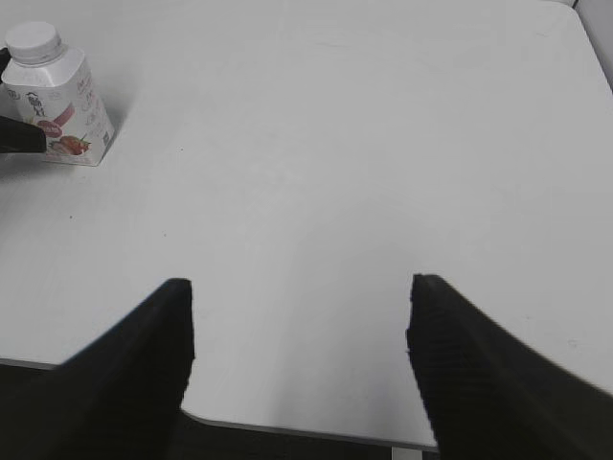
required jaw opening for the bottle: 0.065 meters
